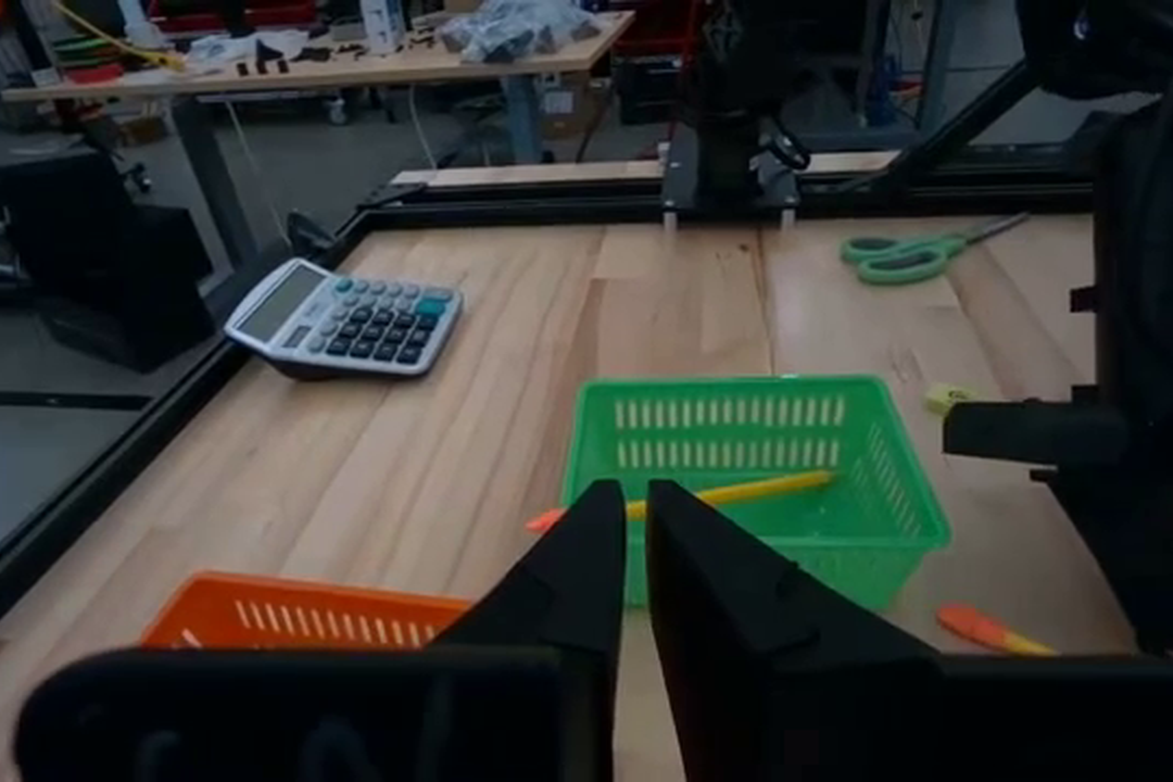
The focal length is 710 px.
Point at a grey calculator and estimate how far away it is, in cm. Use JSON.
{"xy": [331, 324], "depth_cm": 51.9}
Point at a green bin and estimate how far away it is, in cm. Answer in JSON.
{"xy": [733, 431], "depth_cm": 37.2}
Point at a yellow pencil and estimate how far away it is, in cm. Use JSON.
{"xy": [757, 489], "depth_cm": 35.4}
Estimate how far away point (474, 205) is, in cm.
72.1
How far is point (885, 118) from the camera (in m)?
2.981
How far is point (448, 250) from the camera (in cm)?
66.7
